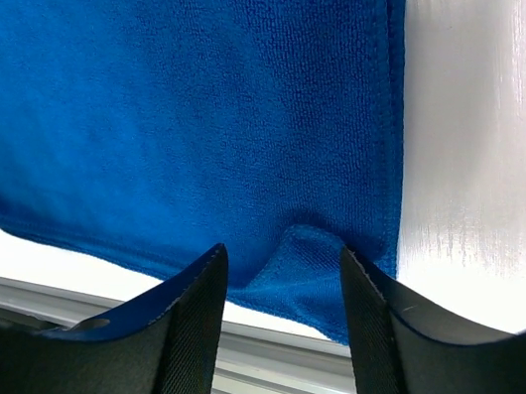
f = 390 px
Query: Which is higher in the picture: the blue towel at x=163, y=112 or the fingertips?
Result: In the picture, the blue towel at x=163, y=112 appears higher than the fingertips.
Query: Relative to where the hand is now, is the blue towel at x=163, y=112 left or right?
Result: Pretty sure it's left.
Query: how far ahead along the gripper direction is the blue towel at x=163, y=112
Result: About 51 mm along the axis.
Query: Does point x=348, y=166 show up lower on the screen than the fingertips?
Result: No.
